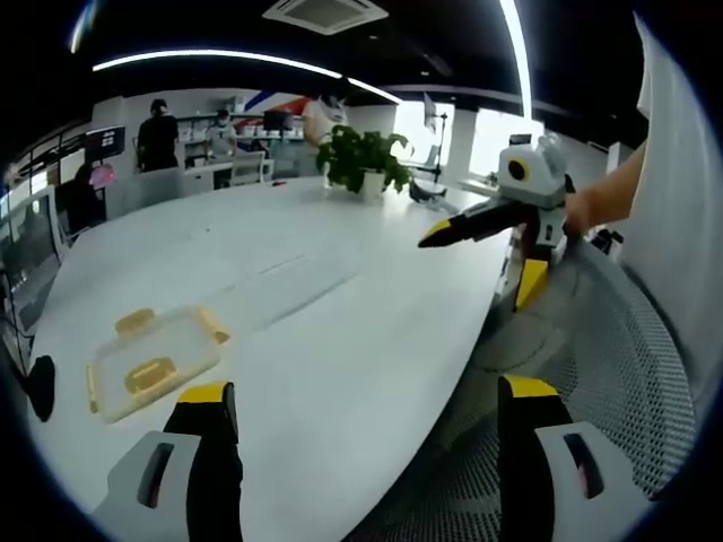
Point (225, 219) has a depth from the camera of 22.2 in.
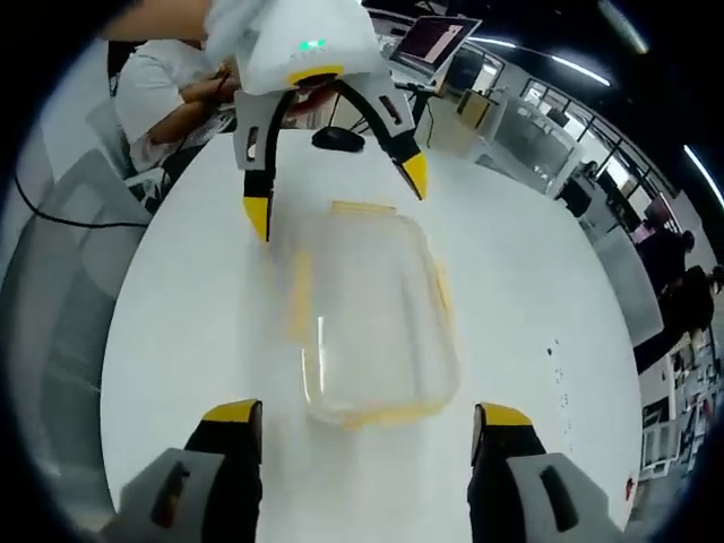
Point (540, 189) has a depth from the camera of 31.8 in.
